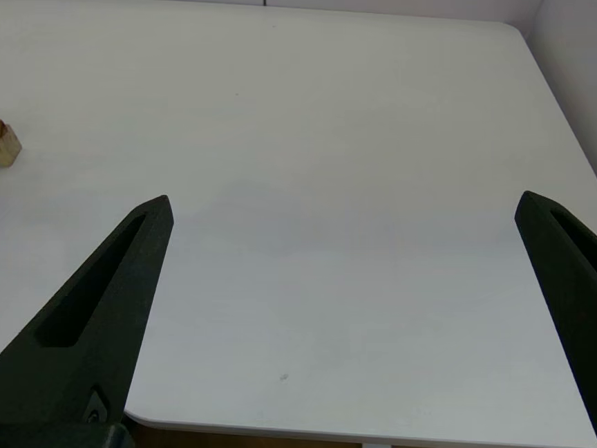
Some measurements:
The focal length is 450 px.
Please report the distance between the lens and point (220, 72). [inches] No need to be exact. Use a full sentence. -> The range from the camera to point (220, 72) is 22 in.
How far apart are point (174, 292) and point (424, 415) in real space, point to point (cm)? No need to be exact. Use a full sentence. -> Taking depth into account, point (174, 292) and point (424, 415) are 20 cm apart.
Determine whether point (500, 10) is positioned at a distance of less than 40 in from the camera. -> Yes
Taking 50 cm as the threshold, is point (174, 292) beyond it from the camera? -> No
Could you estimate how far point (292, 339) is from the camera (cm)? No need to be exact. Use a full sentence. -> The distance from the camera to point (292, 339) is 32 cm.
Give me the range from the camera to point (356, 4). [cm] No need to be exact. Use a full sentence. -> The distance from the camera to point (356, 4) is 68 cm.
